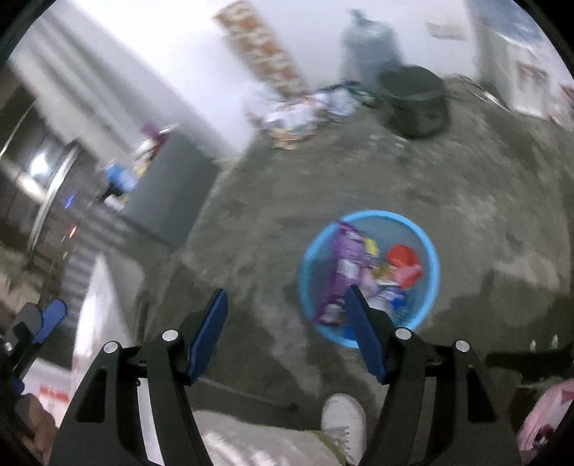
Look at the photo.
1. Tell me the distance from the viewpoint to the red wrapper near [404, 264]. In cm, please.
39.4 cm
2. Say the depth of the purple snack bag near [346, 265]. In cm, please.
35.6 cm
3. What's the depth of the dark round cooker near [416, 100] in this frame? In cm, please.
50.1 cm
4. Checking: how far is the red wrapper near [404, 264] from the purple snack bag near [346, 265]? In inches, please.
5.5 in
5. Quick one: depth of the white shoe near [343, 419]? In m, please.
0.355 m
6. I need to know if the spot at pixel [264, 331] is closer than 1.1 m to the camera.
yes
